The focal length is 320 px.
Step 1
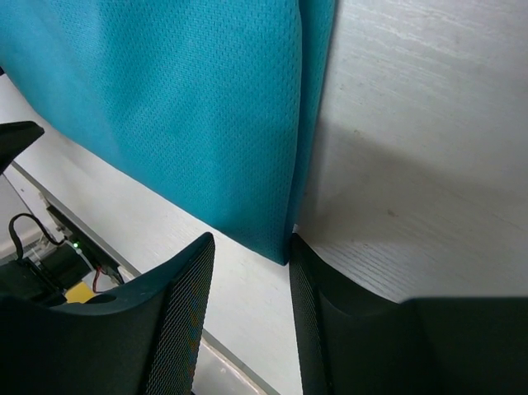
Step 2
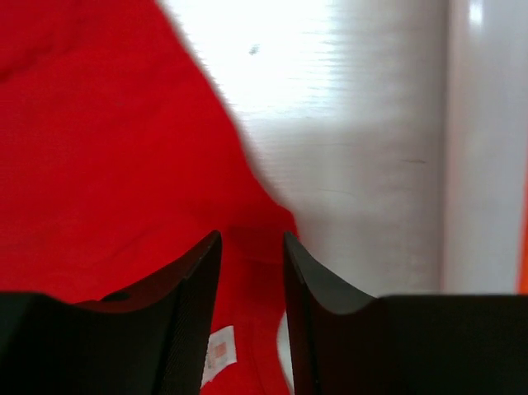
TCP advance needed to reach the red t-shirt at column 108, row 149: 2 inches
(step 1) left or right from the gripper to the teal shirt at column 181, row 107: left
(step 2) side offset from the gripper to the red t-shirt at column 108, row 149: left 3 inches
